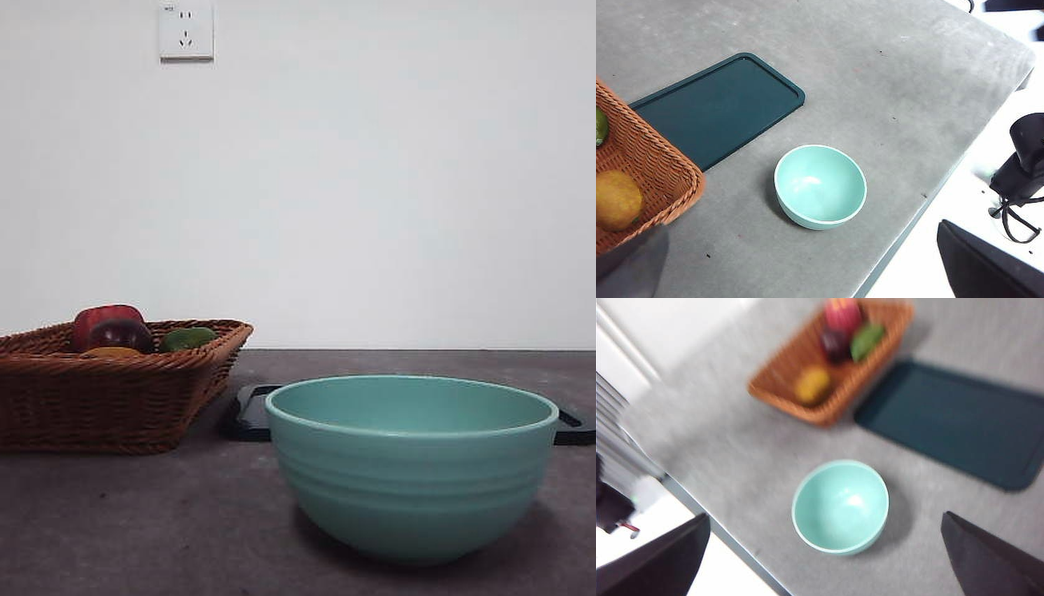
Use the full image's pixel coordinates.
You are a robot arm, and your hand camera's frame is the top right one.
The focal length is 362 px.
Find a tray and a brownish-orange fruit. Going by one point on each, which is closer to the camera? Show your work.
Tray: at (721, 106), depth ≈ 58.4 cm
Brownish-orange fruit: at (613, 199), depth ≈ 39.4 cm
Depths: 39.4 < 58.4
Answer: brownish-orange fruit
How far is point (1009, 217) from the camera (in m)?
0.539
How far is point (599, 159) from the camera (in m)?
0.476
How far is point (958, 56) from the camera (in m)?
0.821
